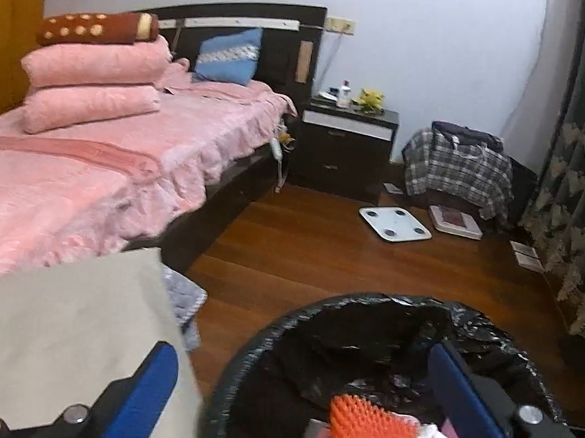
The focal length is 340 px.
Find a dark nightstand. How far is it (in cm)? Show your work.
Location: (342, 149)
Endpoints: (297, 136), (389, 158)
Apparent size = √((389 − 297)² + (158 − 136)²) = 95 px
Actual size ≈ 49.0 cm
Depth = focal length × actual size / apparent size = 340 × 49.0 / 95 = 175.4 cm
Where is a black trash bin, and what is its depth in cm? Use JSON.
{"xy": [367, 346], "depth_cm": 38.0}
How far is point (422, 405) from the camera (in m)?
0.359
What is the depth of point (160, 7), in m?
1.741
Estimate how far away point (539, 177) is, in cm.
156.1
